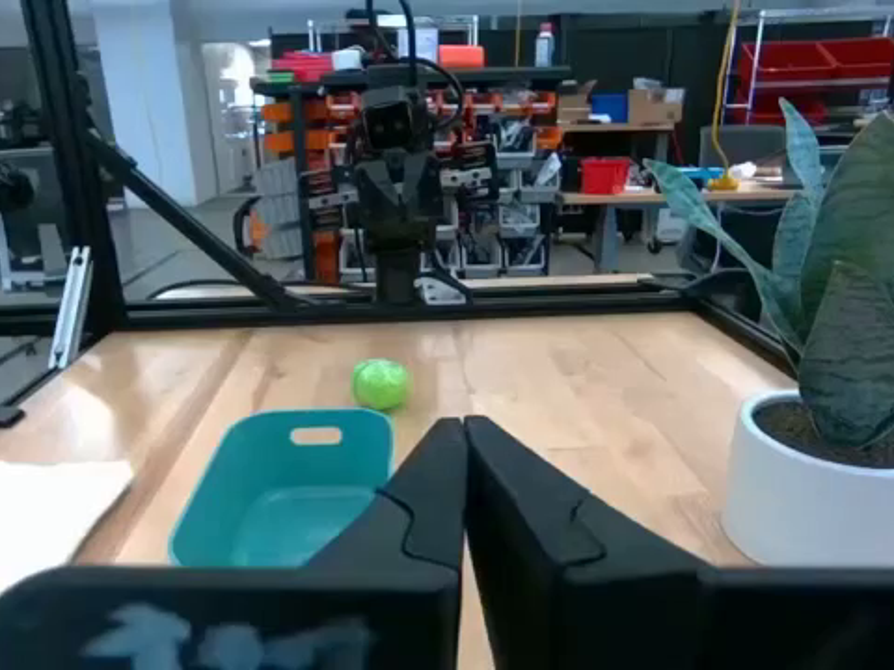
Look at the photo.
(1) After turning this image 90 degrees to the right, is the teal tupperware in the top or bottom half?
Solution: Top.
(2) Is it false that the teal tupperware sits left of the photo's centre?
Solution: No.
